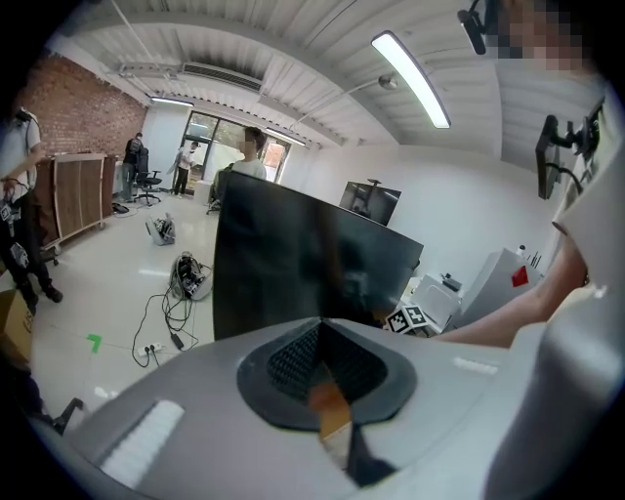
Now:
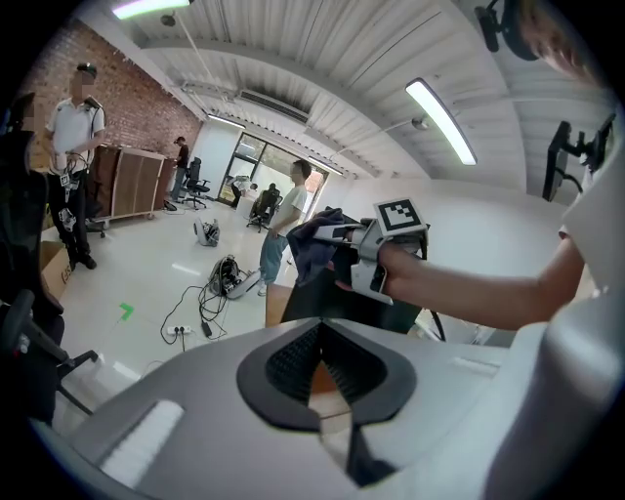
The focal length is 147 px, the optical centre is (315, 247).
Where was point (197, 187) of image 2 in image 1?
[147, 180]
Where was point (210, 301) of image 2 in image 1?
[175, 308]
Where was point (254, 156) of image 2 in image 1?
[207, 135]
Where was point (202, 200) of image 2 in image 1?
[155, 194]
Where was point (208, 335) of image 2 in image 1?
[180, 347]
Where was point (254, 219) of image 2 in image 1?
[213, 204]
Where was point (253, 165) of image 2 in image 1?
[206, 145]
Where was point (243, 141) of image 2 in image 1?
[193, 120]
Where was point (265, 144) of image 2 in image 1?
[217, 120]
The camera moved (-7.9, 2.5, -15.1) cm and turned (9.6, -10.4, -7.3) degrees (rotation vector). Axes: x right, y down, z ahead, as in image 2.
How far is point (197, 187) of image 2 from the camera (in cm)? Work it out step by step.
Match in image 1: (147, 180)
Lens distortion: too large to triangulate
Depth by eye ≈ 316.3 cm
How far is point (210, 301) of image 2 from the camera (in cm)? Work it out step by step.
Match in image 1: (175, 308)
Lens distortion: too large to triangulate
Depth by eye ≈ 120.0 cm
